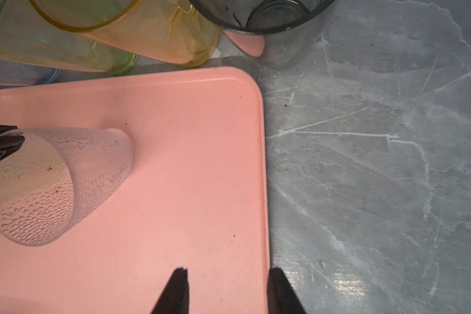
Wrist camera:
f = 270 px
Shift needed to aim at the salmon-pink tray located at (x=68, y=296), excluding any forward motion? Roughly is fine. 7 inches left and 8 inches down
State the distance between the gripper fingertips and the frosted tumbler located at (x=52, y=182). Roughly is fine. 6 inches
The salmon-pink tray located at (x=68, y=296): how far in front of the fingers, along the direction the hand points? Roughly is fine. 5 inches
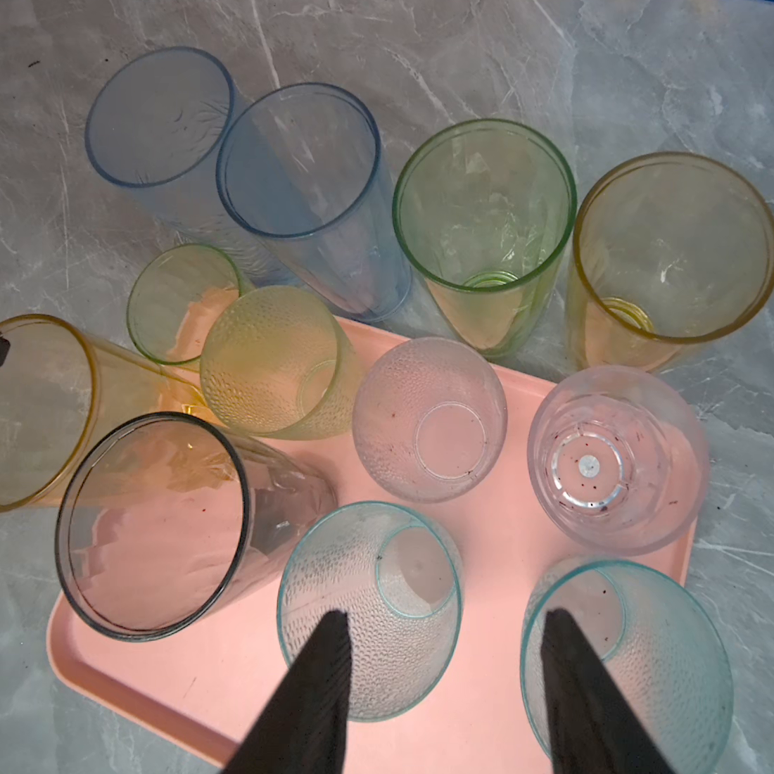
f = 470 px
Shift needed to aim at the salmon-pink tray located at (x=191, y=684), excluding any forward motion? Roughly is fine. 7 inches left and 9 inches down
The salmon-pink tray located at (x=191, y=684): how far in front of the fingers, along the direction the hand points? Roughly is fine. 5 inches
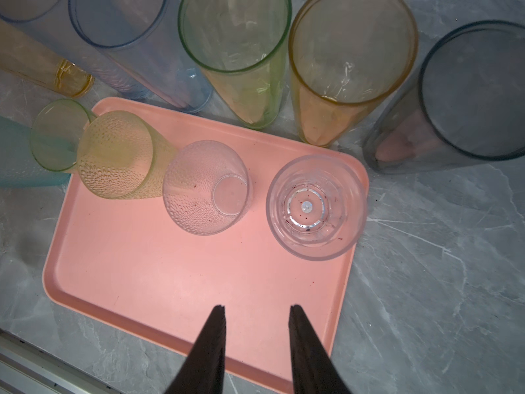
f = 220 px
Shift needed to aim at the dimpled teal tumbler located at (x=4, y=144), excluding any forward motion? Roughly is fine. 11 inches left and 1 inch up
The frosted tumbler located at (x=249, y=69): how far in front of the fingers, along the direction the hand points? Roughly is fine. 4 inches
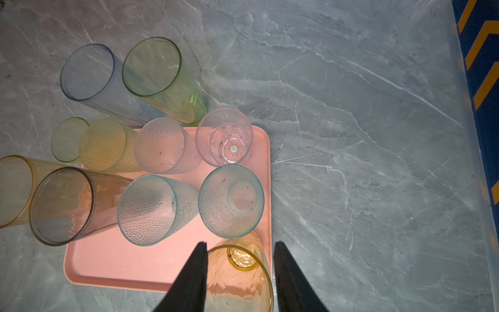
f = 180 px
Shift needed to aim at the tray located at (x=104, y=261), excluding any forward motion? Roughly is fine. 10 inches left and 9 inches down
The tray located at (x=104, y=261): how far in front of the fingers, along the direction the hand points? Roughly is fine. 6 inches
